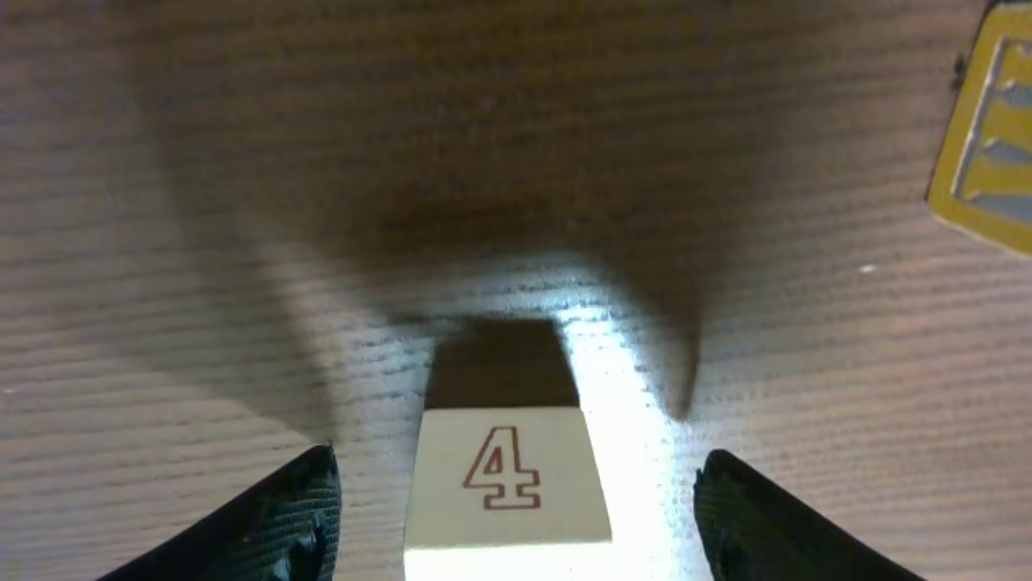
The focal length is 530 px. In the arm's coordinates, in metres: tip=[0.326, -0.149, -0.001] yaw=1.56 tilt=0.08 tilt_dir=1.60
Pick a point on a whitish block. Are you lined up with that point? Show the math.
Whitish block: at (507, 522)
Spot straight below the gripper: (511, 440)
Gap right in the image ≈ -0.002 m
Gap up in the image ≈ 0.009 m, ignoring height (the point only appears below the landing spot because of the viewpoint)
Image right, in the arm's axes = (cos(yaw), sin(yaw)) = (cos(1.56), sin(1.56)) = (0.011, 1.000)
Image up, in the arm's axes = (-sin(yaw), cos(yaw)) = (-1.000, 0.011)
Move = gap right · image right + gap up · image up = -0.002 · (0.011, 1.000) + 0.009 · (-1.000, 0.011) = (-0.009, -0.002) m
New position = tip + move = (0.326, -0.149) + (-0.009, -0.002) = (0.317, -0.151) m
Length of the move = √((-0.009)² + (-0.002)²) = 0.009 m
Lined up (within 0.02 m)? 0.009 < 0.02, so yes
